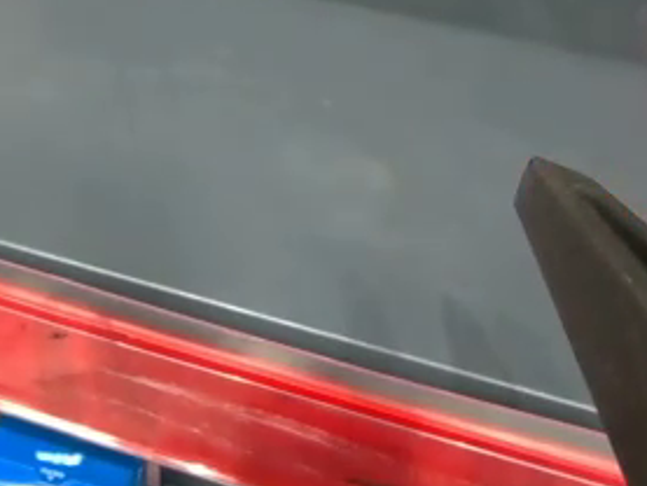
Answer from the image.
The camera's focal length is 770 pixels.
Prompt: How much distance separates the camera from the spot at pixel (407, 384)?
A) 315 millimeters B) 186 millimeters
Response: B

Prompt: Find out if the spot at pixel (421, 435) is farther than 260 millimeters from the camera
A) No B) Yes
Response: A

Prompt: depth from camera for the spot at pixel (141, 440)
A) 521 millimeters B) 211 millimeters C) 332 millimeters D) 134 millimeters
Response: B

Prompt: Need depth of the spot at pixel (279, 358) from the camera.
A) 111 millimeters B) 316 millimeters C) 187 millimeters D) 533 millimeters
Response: C

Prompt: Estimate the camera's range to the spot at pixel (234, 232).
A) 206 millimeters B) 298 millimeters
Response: A

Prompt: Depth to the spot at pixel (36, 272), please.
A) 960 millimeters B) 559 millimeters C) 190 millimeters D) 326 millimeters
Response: C

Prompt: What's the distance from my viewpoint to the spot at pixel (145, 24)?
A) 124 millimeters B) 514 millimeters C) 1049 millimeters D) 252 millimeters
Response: D

